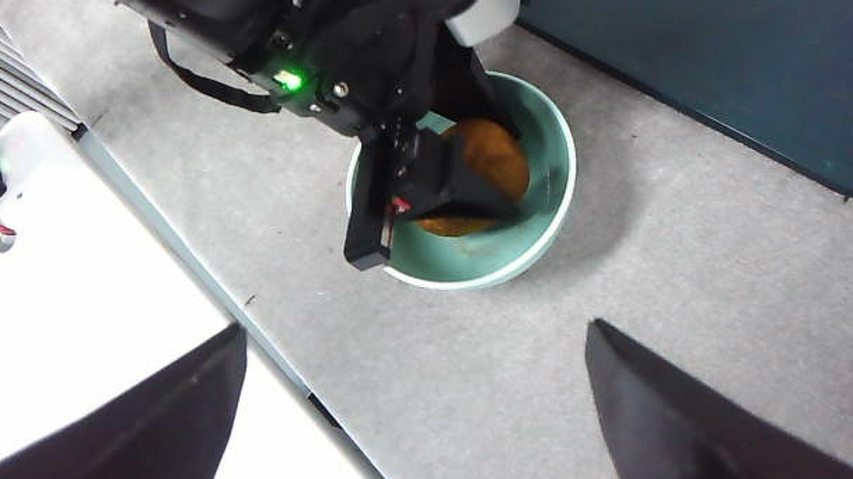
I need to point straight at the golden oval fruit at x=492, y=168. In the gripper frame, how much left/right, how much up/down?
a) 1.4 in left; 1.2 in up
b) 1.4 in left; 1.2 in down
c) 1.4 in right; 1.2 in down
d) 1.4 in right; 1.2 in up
c
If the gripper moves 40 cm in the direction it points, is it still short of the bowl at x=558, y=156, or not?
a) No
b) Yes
a
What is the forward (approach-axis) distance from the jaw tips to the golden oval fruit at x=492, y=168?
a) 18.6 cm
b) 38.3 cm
a
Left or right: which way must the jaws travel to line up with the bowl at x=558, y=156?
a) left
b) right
b
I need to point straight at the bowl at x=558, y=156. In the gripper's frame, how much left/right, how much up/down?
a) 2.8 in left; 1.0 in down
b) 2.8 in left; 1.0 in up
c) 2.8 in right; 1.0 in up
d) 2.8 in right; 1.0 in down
d
